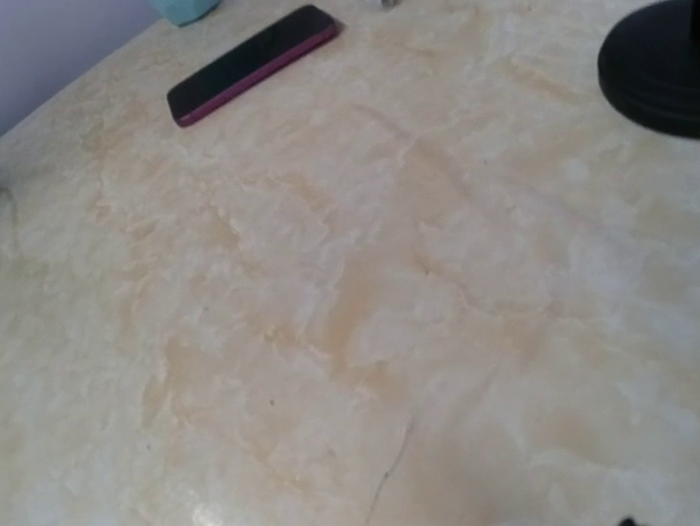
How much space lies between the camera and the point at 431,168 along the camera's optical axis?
0.983 ft

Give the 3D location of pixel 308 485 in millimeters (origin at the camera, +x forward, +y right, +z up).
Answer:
(214, -16, -85)

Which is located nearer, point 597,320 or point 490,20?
point 597,320

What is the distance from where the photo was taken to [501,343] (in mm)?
221

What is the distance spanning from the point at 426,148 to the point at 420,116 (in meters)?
0.031

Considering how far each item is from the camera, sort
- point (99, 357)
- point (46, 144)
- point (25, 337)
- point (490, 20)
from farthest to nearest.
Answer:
point (46, 144)
point (490, 20)
point (25, 337)
point (99, 357)

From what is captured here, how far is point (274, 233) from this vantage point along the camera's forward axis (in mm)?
314

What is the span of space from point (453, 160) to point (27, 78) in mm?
591

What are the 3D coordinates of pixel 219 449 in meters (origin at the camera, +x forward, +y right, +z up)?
(0.238, -0.055, -0.080)

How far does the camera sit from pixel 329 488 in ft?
0.687

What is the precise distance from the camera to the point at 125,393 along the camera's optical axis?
279 millimetres

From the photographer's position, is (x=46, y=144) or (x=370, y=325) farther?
(x=46, y=144)

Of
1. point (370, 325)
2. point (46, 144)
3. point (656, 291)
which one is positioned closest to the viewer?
point (656, 291)

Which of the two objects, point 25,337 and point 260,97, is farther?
point 260,97

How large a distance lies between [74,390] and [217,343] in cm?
9.2

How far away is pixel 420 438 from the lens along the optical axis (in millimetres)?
210

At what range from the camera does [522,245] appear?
24.7 cm

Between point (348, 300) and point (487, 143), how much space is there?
0.364 ft

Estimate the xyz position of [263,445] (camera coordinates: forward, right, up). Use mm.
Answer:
(232, -36, -75)

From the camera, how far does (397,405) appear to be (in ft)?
0.727

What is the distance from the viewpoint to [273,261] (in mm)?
299

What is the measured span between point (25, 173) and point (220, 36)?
0.231 meters

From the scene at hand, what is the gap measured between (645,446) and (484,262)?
10.3 cm
